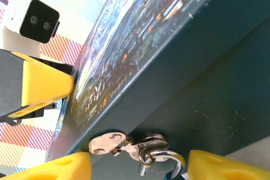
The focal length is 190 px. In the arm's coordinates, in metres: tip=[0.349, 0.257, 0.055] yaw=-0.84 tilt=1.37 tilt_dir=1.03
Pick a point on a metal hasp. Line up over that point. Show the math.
Metal hasp: at (106, 143)
Where the gripper would land: (138, 160)
Gap right in the picture ≈ 0.003 m
Gap up in the picture ≈ 0.002 m
Picture right, in the arm's axes = (cos(yaw), sin(yaw)) = (cos(-0.84), sin(-0.84)) = (0.667, -0.745)
Picture up, in the arm's axes = (-sin(yaw), cos(yaw)) = (0.745, 0.667)
Move = gap right · picture right + gap up · picture up = 0.003 · (0.667, -0.745) + 0.002 · (0.745, 0.667) = (0.003, -0.001) m
Goal = tip + move = (0.349, 0.257) + (0.003, -0.001) = (0.352, 0.256) m
Length of the move = √(0.003² + (-0.001)²) = 0.003 m
Lined up already (within 0.02 m)? 0.003 < 0.02, so yes
